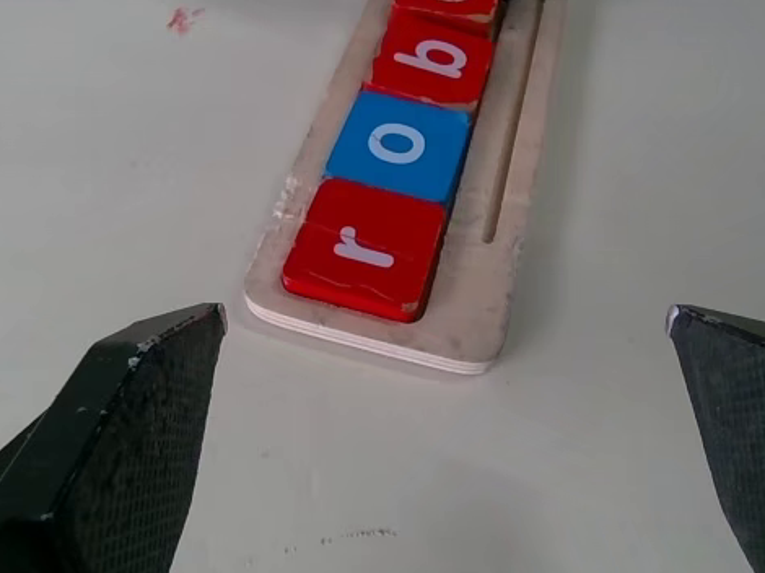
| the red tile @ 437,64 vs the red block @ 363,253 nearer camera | red block |
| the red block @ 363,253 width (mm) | 31 |
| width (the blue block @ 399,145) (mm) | 31 |
